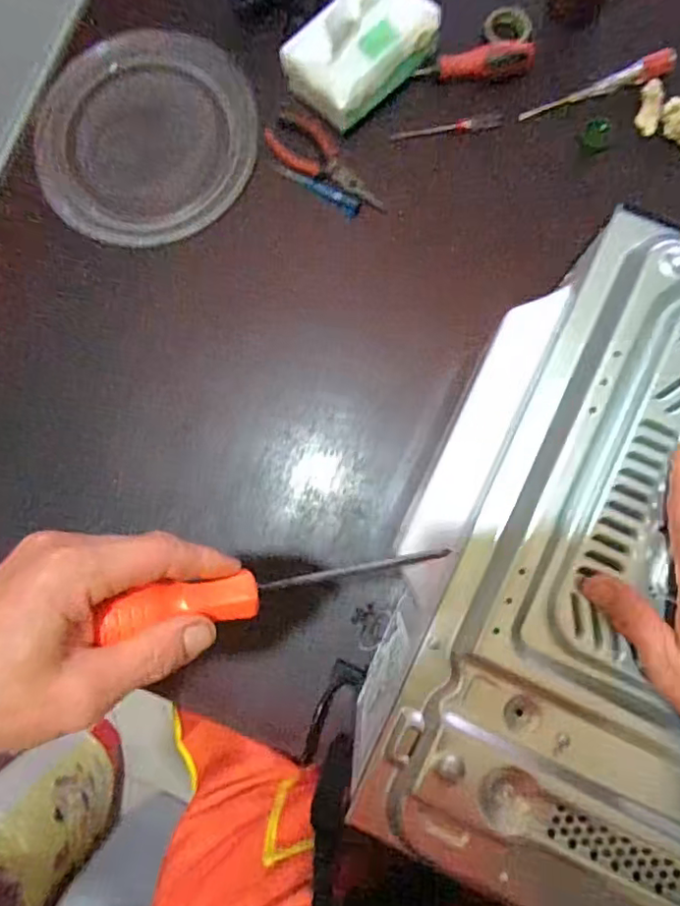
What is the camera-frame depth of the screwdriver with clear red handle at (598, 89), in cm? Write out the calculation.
Edge pixels: (520, 121), (675, 49)
Physical size across the view ≈ 18.9 cm
Size in pixels = √((675 - 520)² + (121 - 49)²) = 171 px
Focal length ≈ 590 px
Depth = focal length × physical size / size in pixels = 590 × 18.9 / 171 = 65.2 cm
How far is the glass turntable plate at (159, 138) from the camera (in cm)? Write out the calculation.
Edge pixels: (33, 138), (258, 138)
Physical size across the view ≈ 26.2 cm
Size in pixels = 258 - 33 = 225 px
Depth = focal length × physical size / size in pixels = 590 × 26.2 / 225 = 68.7 cm
